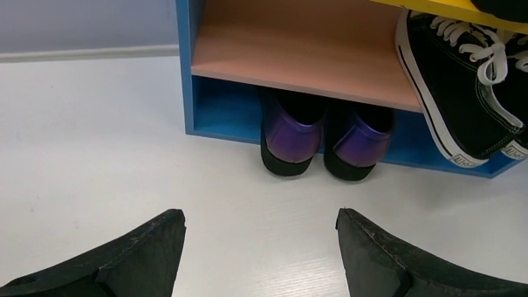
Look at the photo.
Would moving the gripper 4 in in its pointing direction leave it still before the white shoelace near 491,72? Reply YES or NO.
YES.

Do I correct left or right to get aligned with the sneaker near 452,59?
Right, as far as I can tell.

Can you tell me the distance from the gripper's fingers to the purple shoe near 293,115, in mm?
Estimated at 282 mm.

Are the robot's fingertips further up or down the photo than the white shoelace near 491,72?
In the photo, the robot's fingertips appear further down.

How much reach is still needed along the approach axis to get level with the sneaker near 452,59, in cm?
26 cm in the pointing direction.

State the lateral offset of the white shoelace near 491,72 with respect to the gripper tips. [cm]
From here, 23 cm to the right.

